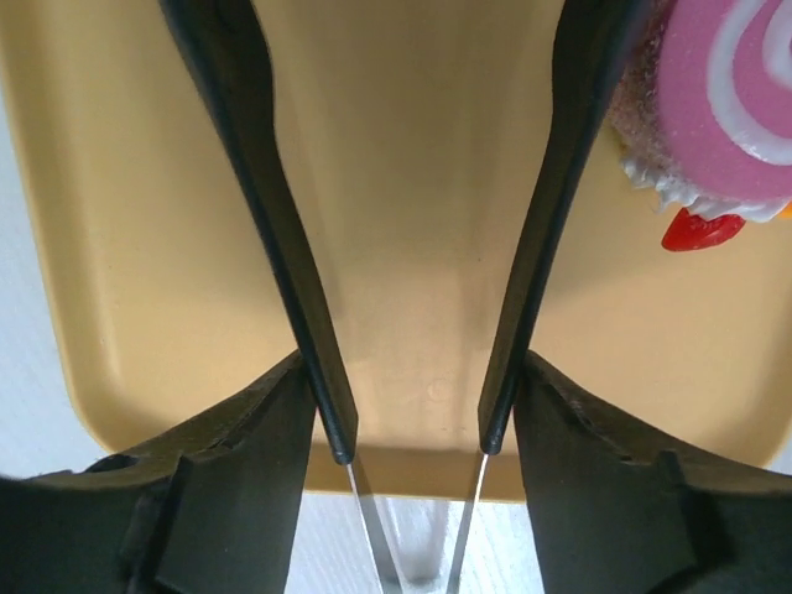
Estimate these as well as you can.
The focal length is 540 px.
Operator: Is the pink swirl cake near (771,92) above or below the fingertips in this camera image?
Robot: above
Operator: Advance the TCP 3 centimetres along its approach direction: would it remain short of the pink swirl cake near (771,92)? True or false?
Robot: false
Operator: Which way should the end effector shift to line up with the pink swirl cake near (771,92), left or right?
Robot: right
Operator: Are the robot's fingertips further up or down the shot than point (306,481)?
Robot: up
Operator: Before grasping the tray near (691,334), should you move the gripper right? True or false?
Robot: true
